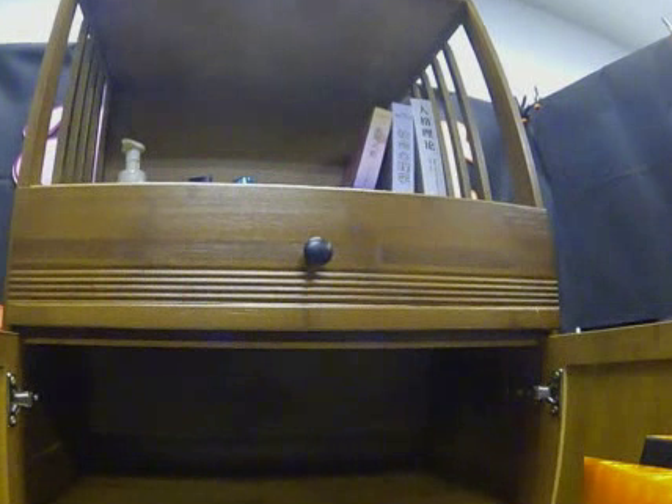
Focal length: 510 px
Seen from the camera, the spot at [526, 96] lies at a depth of 149 centimeters.
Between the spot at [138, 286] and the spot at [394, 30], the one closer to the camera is the spot at [138, 286].
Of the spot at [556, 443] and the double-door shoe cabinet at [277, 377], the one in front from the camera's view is the spot at [556, 443].
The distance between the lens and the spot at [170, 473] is 62 centimeters.
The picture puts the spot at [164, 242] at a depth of 41 centimeters.
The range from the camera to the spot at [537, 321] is 49 centimeters.
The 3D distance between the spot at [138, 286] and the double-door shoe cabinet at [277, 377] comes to 40 centimeters.
